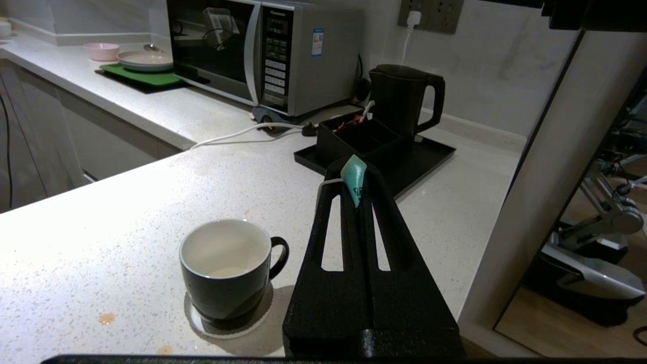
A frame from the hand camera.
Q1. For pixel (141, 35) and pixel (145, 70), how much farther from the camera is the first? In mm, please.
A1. 510

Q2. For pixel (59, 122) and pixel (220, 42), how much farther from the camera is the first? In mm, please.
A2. 359

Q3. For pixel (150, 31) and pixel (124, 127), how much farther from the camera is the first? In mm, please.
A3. 663

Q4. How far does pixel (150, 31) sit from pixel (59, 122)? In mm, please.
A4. 656

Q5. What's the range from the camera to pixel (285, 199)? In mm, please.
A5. 594

